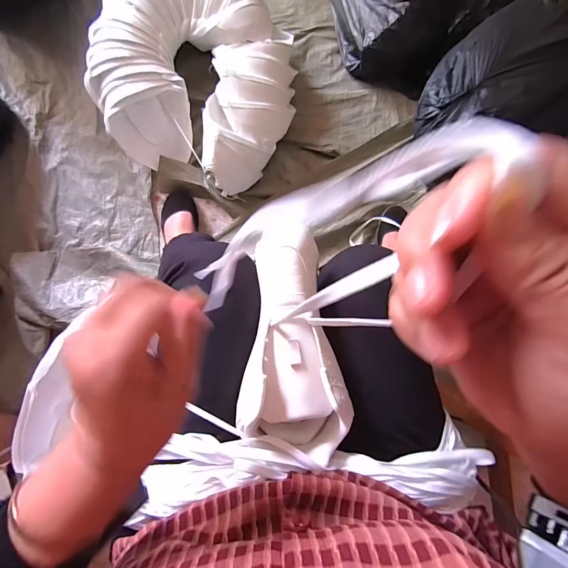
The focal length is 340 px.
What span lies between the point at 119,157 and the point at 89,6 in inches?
18.88

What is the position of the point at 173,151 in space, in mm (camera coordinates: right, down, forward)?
(-283, -333, 823)

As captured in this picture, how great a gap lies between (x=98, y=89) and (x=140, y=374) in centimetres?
83.2

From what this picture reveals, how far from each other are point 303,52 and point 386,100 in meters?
0.256

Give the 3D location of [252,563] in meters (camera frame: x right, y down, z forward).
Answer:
(-0.020, 0.169, 0.205)

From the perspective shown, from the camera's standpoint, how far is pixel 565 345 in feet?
0.351

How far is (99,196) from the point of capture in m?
0.835

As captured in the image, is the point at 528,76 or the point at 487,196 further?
the point at 528,76

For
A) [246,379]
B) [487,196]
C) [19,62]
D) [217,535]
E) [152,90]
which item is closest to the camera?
[487,196]

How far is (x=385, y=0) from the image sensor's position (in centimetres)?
76.9

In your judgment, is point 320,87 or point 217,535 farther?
point 320,87

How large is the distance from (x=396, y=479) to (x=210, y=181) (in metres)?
0.699

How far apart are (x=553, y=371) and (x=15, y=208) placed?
1.053 meters

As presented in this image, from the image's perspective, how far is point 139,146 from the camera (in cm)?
79.2

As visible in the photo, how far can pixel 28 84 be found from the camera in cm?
85.8

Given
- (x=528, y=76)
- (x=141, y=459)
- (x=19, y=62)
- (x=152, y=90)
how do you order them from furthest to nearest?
(x=19, y=62)
(x=152, y=90)
(x=528, y=76)
(x=141, y=459)

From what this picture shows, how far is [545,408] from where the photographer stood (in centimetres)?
12.3

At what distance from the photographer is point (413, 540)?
0.725ft

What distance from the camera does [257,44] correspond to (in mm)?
753

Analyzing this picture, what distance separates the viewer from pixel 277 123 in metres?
0.790

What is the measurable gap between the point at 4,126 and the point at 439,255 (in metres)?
1.119

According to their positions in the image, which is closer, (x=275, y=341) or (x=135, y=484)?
(x=135, y=484)

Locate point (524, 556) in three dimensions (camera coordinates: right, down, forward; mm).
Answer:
(109, 124, 164)
